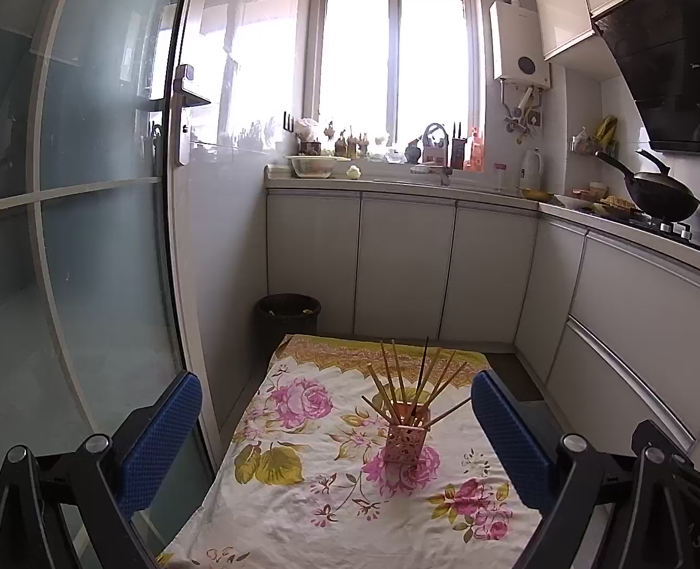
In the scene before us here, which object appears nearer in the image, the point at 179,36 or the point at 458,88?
the point at 179,36

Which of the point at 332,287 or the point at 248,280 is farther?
the point at 332,287

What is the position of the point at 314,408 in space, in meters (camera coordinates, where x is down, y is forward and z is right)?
(0.280, 0.712, -0.078)

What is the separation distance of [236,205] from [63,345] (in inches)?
34.27

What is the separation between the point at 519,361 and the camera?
4.878ft

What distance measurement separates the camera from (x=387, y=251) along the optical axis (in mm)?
1405

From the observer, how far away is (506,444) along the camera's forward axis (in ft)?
0.275

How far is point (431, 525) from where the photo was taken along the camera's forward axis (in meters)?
0.429

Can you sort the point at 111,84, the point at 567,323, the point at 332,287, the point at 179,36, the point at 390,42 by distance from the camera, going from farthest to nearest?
1. the point at 390,42
2. the point at 332,287
3. the point at 567,323
4. the point at 179,36
5. the point at 111,84

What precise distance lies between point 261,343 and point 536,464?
143.5 cm

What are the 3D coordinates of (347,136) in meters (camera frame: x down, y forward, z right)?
(-0.859, 1.801, -0.008)

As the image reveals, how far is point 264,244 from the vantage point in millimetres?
1394

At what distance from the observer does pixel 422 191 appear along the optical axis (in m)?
1.312

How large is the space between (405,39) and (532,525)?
233.9 centimetres

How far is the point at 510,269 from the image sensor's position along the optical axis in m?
1.397

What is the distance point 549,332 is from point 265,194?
1322 millimetres

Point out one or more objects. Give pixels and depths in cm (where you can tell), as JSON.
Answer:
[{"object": "chopsticks", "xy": [401, 380]}, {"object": "pink perforated holder", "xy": [407, 441], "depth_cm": 55.1}, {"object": "floral cloth", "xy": [317, 539], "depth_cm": 39.8}]

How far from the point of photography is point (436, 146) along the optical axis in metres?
1.750
